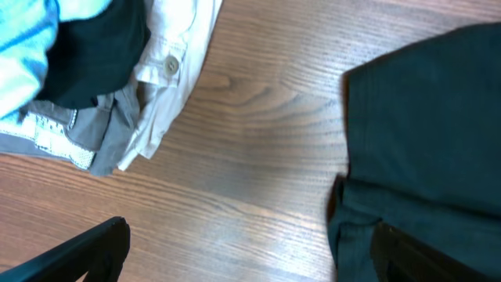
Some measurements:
L/R of the black garment near 96,50 w.r.t. gripper ... Left.
the black garment near 96,50 axial distance ahead of gripper ... 0.097 metres.
